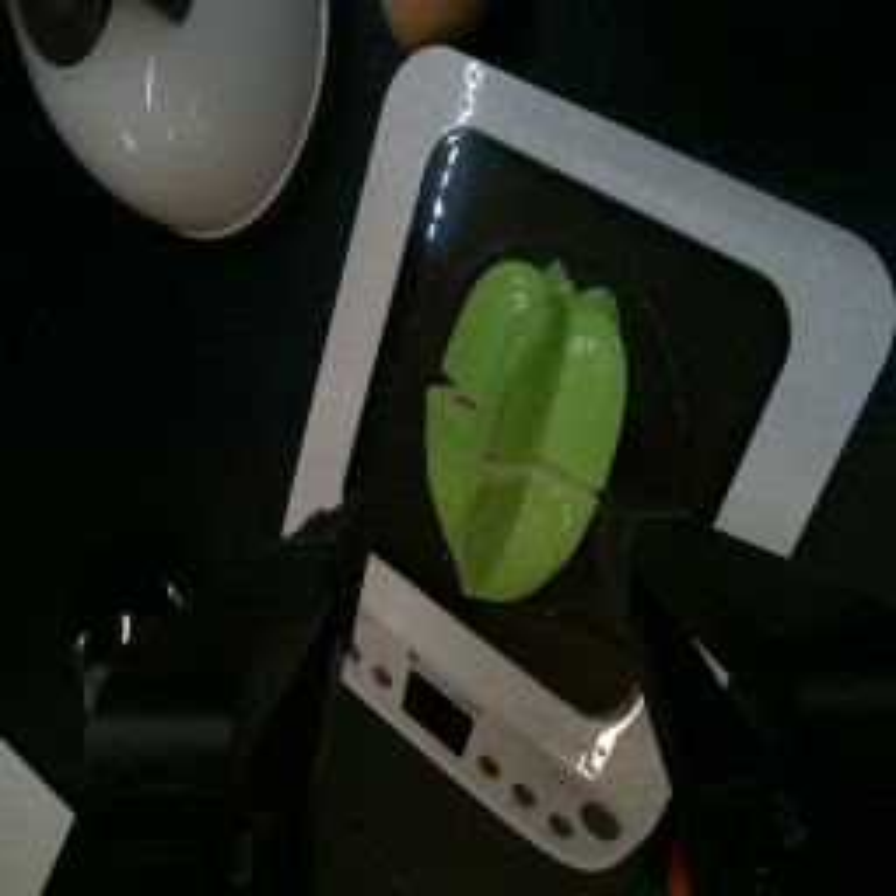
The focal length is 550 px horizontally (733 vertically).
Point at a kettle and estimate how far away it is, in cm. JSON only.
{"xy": [197, 117], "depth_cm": 18.2}
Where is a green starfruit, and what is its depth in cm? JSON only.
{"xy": [530, 477], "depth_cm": 15.5}
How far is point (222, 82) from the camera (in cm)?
18.0
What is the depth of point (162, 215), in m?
0.21
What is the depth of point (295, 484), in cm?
20.4
